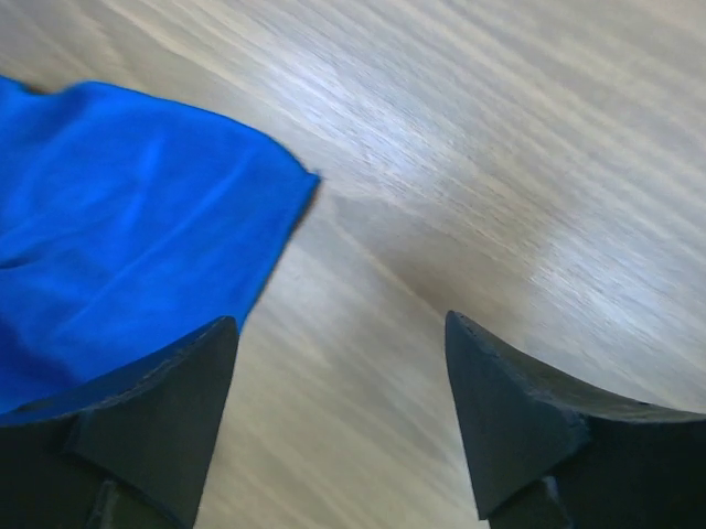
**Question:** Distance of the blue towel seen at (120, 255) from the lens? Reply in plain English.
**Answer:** The blue towel seen at (120, 255) lies at roughly 248 mm from the camera.

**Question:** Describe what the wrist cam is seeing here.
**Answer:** A piece of bright blue fabric lies on a wood-grain surface, running off the left side of the frame. Two dark gripper fingers come in from the bottom corners with a gap between them. Light reflects off the surface on the right, and the image is a bit blurry.

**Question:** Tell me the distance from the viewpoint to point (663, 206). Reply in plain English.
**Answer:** Point (663, 206) lies at roughly 168 mm from the camera.

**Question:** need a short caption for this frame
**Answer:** Open gripper beside blue cloth on wood-grain surface

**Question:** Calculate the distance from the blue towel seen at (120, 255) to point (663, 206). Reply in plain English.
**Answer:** A straight line from the blue towel seen at (120, 255) to point (663, 206) would be 267 mm long.

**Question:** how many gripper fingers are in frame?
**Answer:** Two

